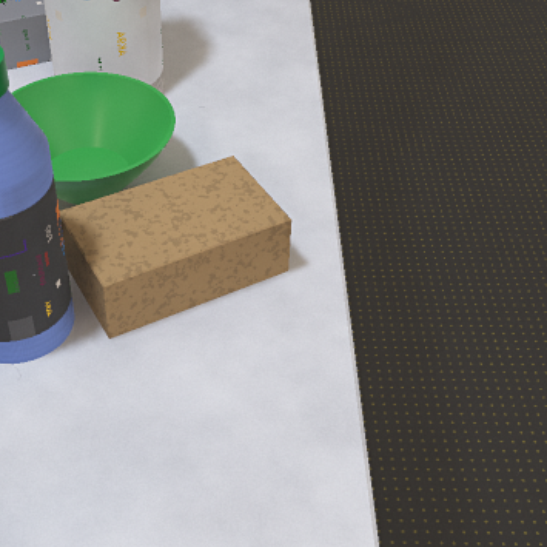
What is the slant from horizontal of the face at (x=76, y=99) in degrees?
55
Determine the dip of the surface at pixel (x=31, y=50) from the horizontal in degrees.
90
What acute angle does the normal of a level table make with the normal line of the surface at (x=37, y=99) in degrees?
58
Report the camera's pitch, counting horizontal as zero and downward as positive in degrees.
44
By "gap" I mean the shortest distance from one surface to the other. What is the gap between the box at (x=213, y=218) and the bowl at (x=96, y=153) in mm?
8
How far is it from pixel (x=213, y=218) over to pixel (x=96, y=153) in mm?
114
